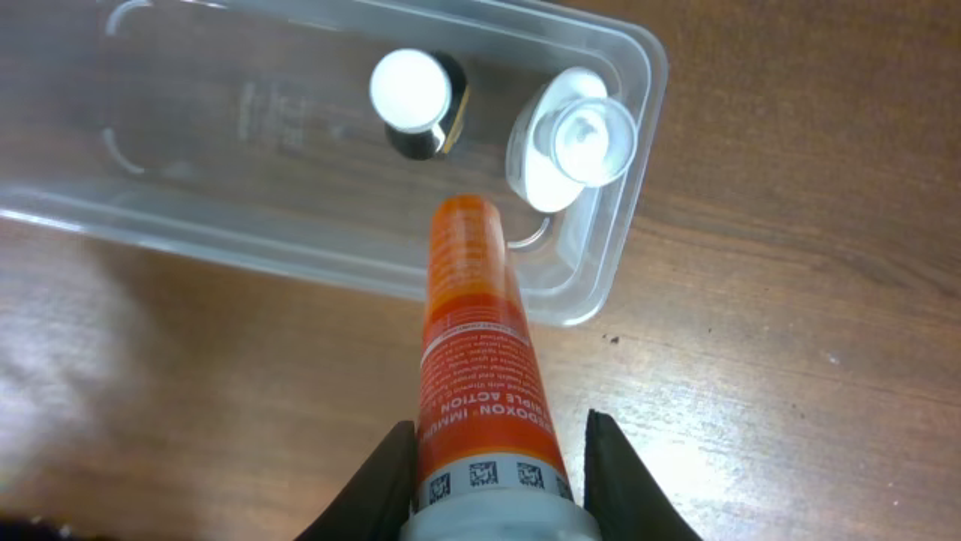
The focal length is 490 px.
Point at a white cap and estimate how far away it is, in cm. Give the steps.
Location: (409, 80)
Edge pixels: (380, 60), (439, 119)
Apparent size = sqrt((439 - 380)^2 + (119 - 60)^2) = 83 px
Physical size ≈ 3.1 cm
Distance from the camera = focal length * physical size / apparent size = 490 * 3.1 / 83 = 18.3 cm
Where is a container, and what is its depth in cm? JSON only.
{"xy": [195, 148], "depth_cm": 30.7}
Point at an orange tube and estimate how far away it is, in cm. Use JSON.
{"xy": [488, 450], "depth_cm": 7.7}
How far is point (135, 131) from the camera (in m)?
0.30
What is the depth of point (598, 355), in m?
0.34
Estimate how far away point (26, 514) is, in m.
0.37
